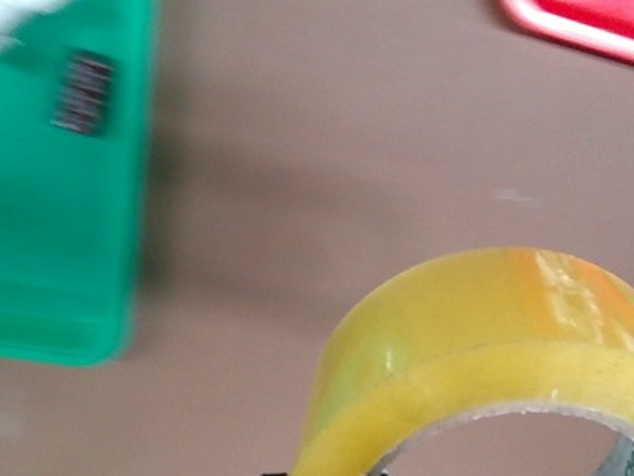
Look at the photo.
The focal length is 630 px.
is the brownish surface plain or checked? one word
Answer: plain
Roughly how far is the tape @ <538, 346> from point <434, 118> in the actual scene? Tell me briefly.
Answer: The distance of the tape @ <538, 346> from point <434, 118> is about 365 millimetres.
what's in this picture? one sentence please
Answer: a roll of yellowish tape sits on a brownish surface, with part of a green tray holding a small dark item on the left and the corner of a red object at the top right.
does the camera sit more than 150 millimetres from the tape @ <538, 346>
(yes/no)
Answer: no
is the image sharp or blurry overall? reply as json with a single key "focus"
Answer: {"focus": "blurry"}
